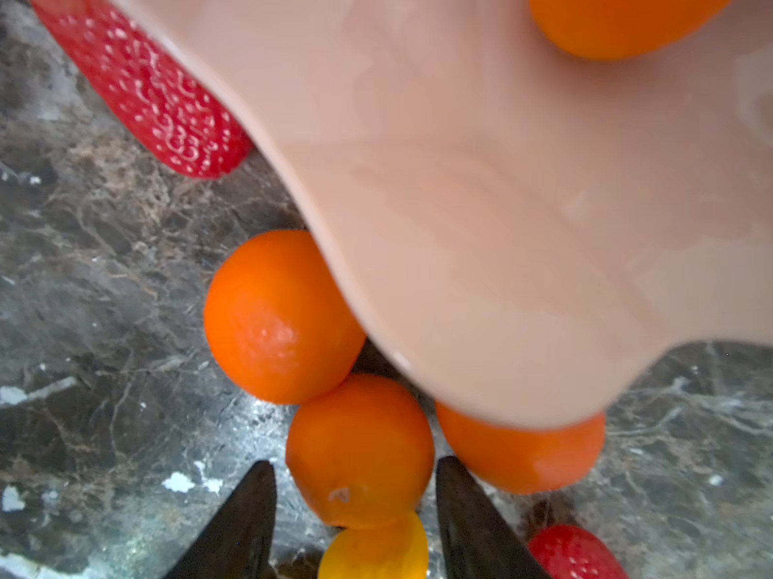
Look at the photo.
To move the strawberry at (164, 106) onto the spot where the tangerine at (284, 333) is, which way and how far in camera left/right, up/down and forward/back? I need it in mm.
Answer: 29 millimetres to the right, 50 millimetres down and 1 millimetre back
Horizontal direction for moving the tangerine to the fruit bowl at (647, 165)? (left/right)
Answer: right
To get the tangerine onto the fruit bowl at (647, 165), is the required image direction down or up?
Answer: up
